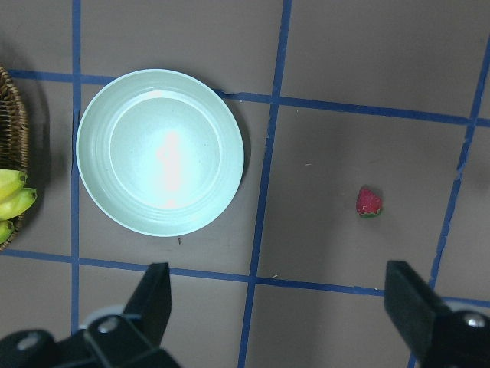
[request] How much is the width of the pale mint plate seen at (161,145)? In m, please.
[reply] 0.197 m.
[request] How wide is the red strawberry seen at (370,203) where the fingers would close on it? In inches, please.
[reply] 1.1 in.
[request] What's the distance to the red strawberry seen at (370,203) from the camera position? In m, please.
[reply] 0.430 m.
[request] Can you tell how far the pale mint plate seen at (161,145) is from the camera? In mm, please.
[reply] 437 mm.
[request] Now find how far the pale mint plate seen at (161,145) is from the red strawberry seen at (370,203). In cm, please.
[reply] 26.3 cm.
